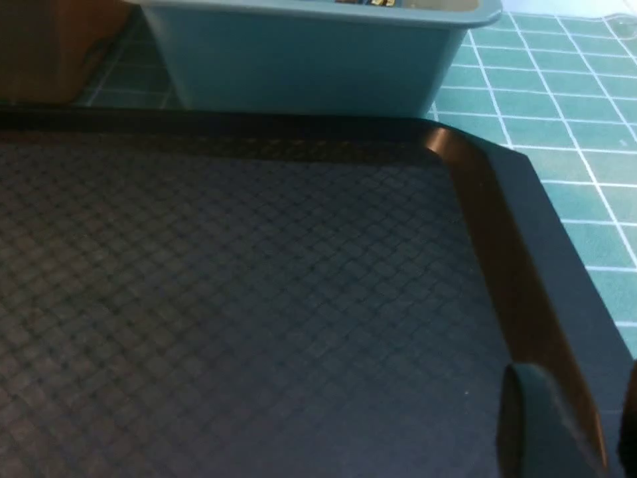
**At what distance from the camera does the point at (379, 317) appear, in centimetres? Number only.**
27.1

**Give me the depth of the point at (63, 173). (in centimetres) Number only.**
34.7

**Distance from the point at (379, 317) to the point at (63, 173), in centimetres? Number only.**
19.8

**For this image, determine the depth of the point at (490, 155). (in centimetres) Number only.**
34.6

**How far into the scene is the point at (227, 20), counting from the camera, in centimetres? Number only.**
33.3

